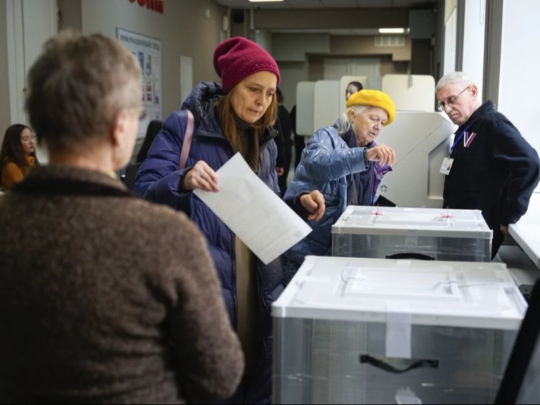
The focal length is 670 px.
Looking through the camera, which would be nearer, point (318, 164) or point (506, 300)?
point (506, 300)

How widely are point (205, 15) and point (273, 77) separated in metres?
8.39

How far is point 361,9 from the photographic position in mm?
10909

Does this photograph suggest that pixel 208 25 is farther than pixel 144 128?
Yes

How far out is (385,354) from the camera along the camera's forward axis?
4.06 ft

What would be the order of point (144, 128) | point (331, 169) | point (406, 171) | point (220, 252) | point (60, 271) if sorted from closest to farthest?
point (60, 271) → point (220, 252) → point (331, 169) → point (406, 171) → point (144, 128)

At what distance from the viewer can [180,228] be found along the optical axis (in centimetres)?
94

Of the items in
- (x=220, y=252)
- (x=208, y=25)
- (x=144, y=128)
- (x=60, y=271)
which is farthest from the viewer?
(x=208, y=25)

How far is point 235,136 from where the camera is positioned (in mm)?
1923

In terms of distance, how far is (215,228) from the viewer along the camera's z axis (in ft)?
6.00

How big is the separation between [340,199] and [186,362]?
1.62m

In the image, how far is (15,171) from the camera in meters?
4.25

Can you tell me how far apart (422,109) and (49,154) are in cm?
565

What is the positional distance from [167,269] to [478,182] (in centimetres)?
240

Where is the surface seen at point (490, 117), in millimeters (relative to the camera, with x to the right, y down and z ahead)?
(1002, -385, 3029)

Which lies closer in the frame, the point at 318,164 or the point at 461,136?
the point at 318,164

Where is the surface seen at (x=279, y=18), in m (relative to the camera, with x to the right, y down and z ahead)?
(0.15, -3.04, 11.01)

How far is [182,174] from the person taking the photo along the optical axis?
1675 millimetres

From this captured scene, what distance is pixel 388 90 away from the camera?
6151 millimetres

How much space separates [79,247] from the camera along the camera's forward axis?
0.90 meters

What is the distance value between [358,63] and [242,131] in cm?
1564

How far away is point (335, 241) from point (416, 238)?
9.7 inches

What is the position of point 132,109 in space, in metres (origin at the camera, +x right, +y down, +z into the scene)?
(-0.20, -0.13, 0.96)
